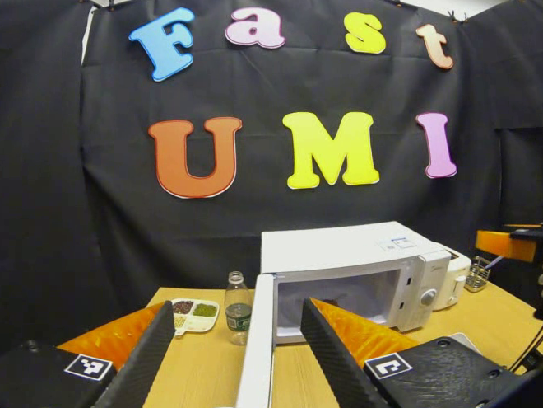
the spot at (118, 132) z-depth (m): 0.728
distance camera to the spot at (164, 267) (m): 0.811
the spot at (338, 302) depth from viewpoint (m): 0.627
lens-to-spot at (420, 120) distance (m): 0.862
